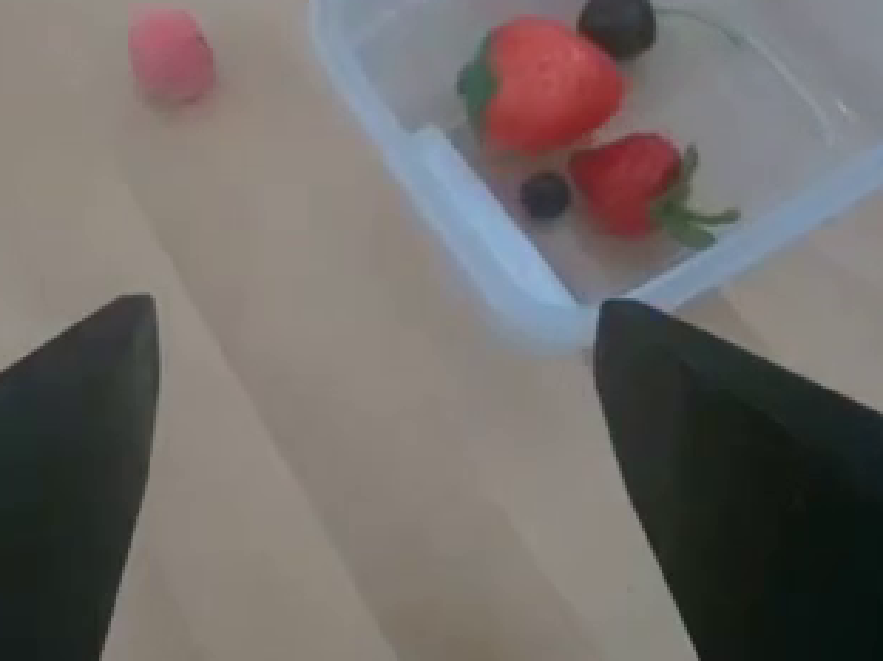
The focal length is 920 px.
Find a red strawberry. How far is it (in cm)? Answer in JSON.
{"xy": [634, 177], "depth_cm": 28.6}
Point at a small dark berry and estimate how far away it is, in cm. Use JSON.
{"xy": [614, 24], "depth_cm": 31.2}
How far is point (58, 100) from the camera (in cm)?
34.2
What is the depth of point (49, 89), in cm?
34.5
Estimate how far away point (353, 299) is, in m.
0.300
